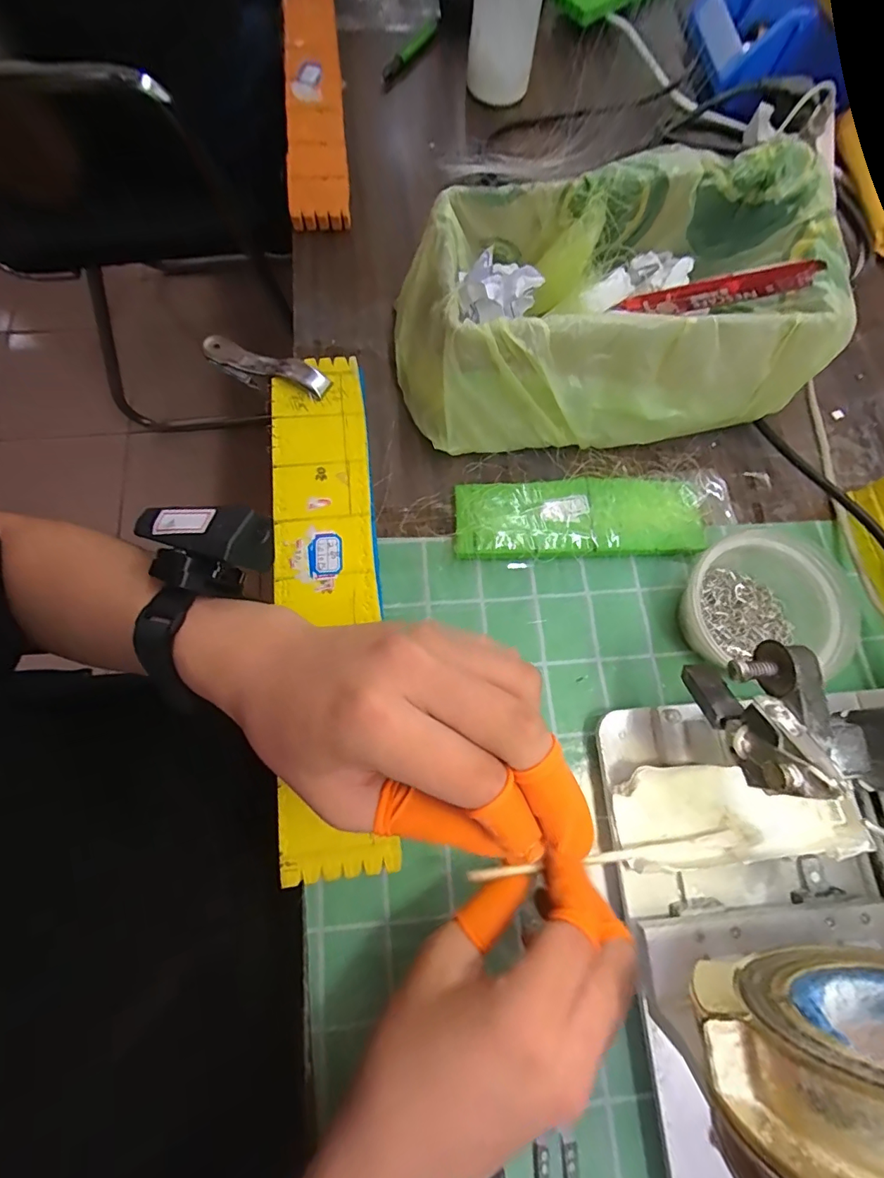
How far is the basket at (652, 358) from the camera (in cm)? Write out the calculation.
Edge pixels: (394, 347), (849, 257)
Real size ~ 33.5 cm
Size in the image = sqrt((849 - 394)**2 + (347 - 257)**2) = 464 px
Focal length ~ 480 px
Depth = focal length * real size / size in the image = 480 * 33.5 / 464 = 34.7 cm
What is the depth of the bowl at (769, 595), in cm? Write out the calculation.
Edge pixels: (678, 613), (860, 613)
Real size ~ 12.2 cm
Size in the image = 860 - 678 = 182 px
Depth = focal length * real size / size in the image = 480 * 12.2 / 182 = 32.2 cm
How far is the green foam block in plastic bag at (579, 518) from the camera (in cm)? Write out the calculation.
Edge pixels: (454, 524), (702, 515)
Real size ~ 18.2 cm
Size in the image = sqrt((702 - 454)**2 + (524 - 515)**2) = 248 px
Depth = focal length * real size / size in the image = 480 * 18.2 / 248 = 35.2 cm
